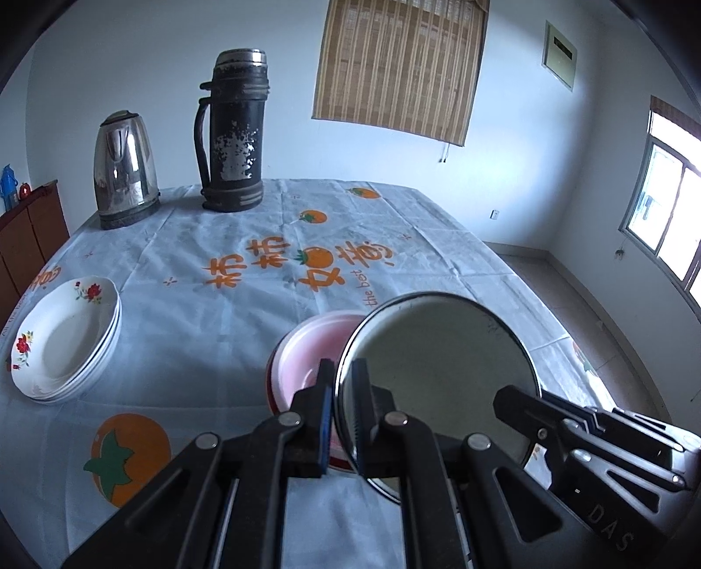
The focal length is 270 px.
Quick check: how far is the point at 250,450 from the point at 186,144? Report lengths in millimeters. Tell me briefly.
Around 1923 millimetres.
distance from camera to the point at 534,387? Report lengths in millimeters. Tell me briefly.
About 108 millimetres from the camera.
tall black thermos visible? Return a boolean.
true
